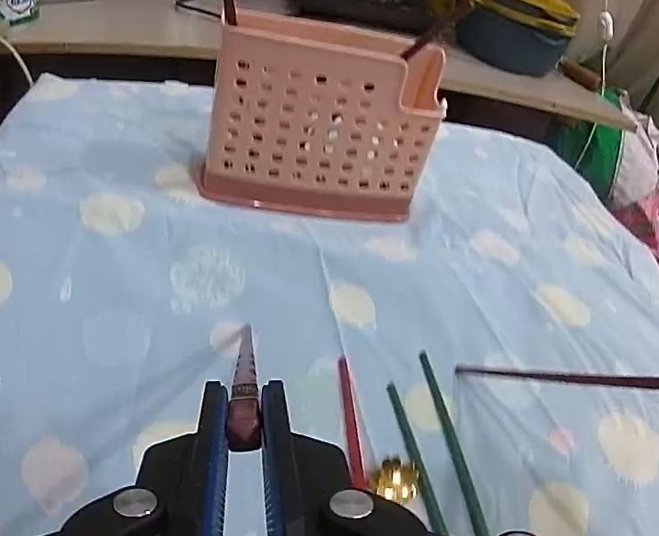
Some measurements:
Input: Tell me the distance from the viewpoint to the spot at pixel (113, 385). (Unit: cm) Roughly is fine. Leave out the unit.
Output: 28
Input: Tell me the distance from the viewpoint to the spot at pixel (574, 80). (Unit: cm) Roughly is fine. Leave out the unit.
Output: 100
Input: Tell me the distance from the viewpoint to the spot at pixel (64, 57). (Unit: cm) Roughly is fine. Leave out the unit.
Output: 65
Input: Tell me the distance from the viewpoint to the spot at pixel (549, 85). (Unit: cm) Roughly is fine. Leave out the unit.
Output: 91
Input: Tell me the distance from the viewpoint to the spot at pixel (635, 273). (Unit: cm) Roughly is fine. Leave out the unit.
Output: 51
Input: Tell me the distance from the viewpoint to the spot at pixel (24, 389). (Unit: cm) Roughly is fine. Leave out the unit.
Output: 26
